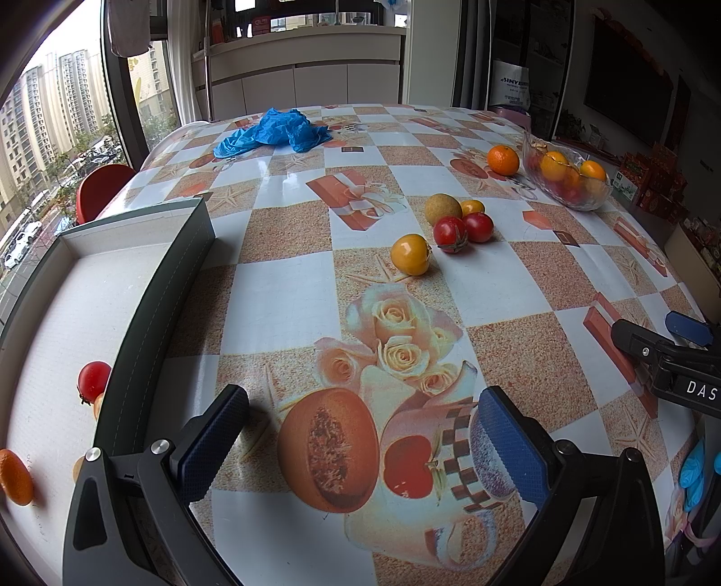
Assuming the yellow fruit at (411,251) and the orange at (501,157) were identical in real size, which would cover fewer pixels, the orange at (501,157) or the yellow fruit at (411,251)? The orange.
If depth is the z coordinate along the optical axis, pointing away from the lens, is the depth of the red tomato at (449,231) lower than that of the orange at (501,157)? Yes.
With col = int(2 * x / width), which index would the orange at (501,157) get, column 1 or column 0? Column 1.
